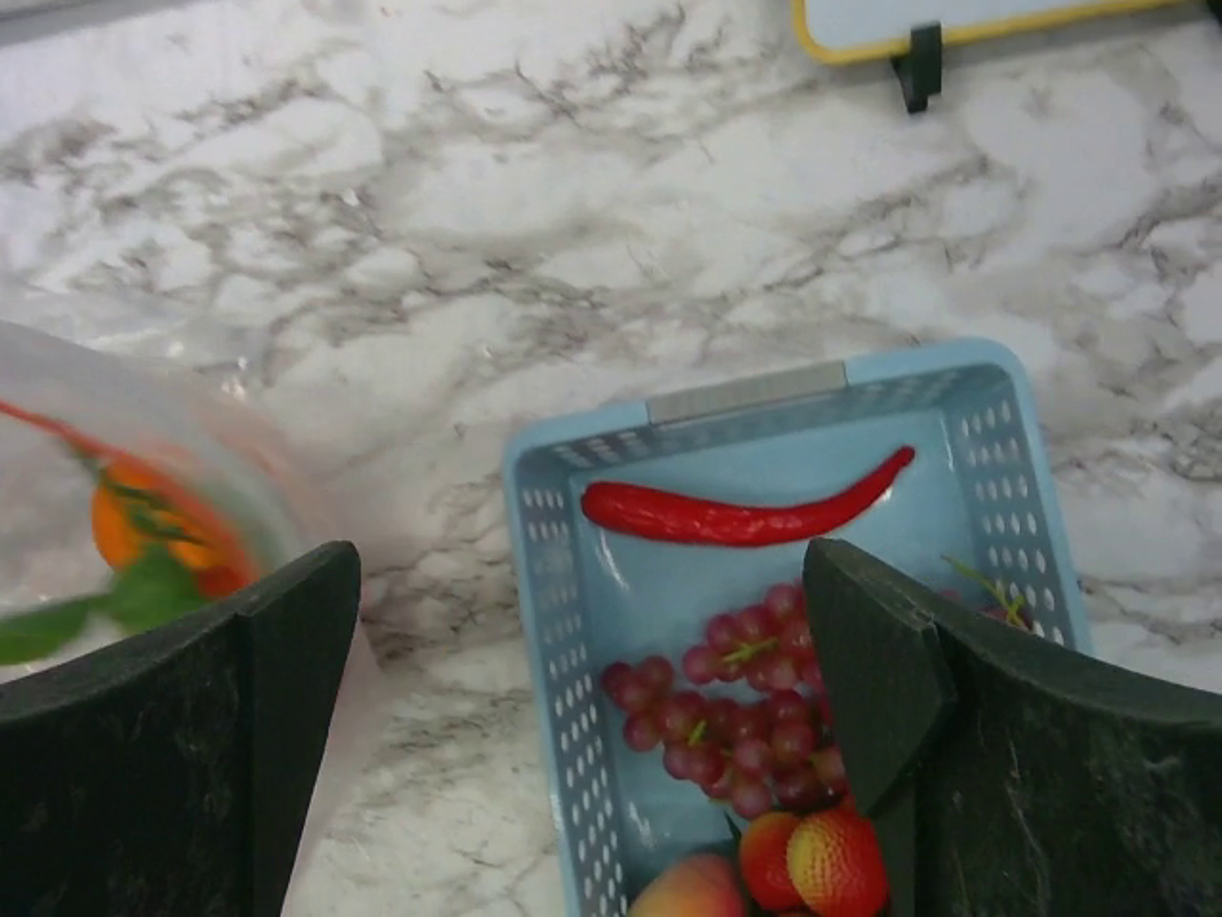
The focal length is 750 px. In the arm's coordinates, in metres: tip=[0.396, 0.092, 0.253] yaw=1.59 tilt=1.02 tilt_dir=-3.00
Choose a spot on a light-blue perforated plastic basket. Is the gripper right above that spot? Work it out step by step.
Light-blue perforated plastic basket: at (795, 434)
Spot straight below the gripper: (681, 557)
Gap right in the picture: about 0.057 m
Gap up in the picture: about 0.060 m
Picture right, in the arm's axes = (cos(yaw), sin(yaw)) = (cos(1.59), sin(1.59)) = (-0.019, 1.000)
Picture up, in the arm's axes = (-sin(yaw), cos(yaw)) = (-1.000, -0.019)
Move = gap right * picture right + gap up * picture up = 0.057 * (-0.019, 1.000) + 0.060 * (-1.000, -0.019) = (-0.061, 0.056) m
Target = tip + move = (0.396, 0.092) + (-0.061, 0.056) = (0.335, 0.148) m
Length of the move = sqrt((-0.061)^2 + 0.056^2) = 0.083 m
Lined up (within 0.02 m)? 0.083 >= 0.02, so no
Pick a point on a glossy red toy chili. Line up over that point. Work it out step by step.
Glossy red toy chili: at (638, 511)
Spot straight below the gripper: (681, 557)
Gap right in the picture: about -0.019 m
Gap up in the picture: about 0.022 m
Picture right, in the arm's axes = (cos(yaw), sin(yaw)) = (cos(1.59), sin(1.59)) = (-0.019, 1.000)
Picture up, in the arm's axes = (-sin(yaw), cos(yaw)) = (-1.000, -0.019)
Move = gap right * picture right + gap up * picture up = -0.019 * (-0.019, 1.000) + 0.022 * (-1.000, -0.019) = (-0.022, -0.019) m
Target = tip + move = (0.396, 0.092) + (-0.022, -0.019) = (0.374, 0.073) m
Length of the move = sqrt((-0.022)^2 + (-0.019)^2) = 0.029 m
Lined up already (within 0.02 m)? 0.029 >= 0.02, so no
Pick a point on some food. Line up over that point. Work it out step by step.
Food: at (697, 887)
Spot straight below the gripper: (681, 557)
Gap right in the picture: about 0.008 m
Gap up in the picture: about -0.138 m
Picture right, in the arm's axes = (cos(yaw), sin(yaw)) = (cos(1.59), sin(1.59)) = (-0.019, 1.000)
Picture up, in the arm's axes = (-sin(yaw), cos(yaw)) = (-1.000, -0.019)
Move = gap right * picture right + gap up * picture up = 0.008 * (-0.019, 1.000) + (-0.138) * (-1.000, -0.019) = (0.138, 0.011) m
Target = tip + move = (0.396, 0.092) + (0.138, 0.011) = (0.534, 0.103) m
Length of the move = sqrt(0.138^2 + 0.011^2) = 0.138 m
Lined up already (within 0.02 m)? 0.138 >= 0.02, so no
